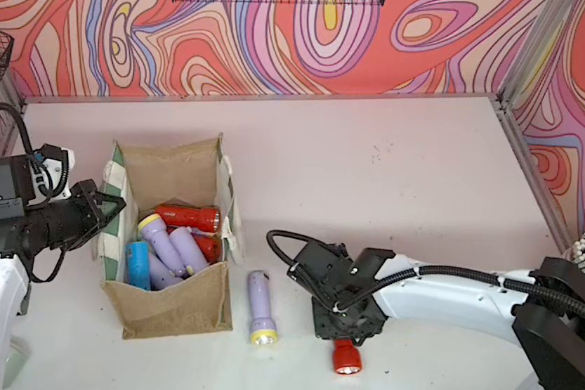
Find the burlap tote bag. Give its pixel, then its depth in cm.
(168, 256), 89.7 cm
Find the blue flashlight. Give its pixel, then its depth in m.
(137, 261), 0.856 m
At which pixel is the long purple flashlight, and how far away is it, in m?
(180, 244), 0.886 m
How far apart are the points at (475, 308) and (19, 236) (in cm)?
48.1
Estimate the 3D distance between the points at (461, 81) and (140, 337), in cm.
92.9
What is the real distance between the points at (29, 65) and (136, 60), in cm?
24.7
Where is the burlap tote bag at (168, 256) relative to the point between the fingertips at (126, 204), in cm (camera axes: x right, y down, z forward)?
5.1, 10.1, 10.2
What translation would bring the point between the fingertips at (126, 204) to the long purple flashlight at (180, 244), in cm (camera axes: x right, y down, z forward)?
7.3, 8.0, 9.2
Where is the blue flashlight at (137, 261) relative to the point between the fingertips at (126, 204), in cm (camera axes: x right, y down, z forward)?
0.6, 10.1, 6.1
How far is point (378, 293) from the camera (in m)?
0.604
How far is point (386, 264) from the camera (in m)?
0.633
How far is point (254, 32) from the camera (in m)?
1.131
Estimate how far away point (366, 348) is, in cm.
86.2
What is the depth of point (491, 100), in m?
1.243
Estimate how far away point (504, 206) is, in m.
1.044
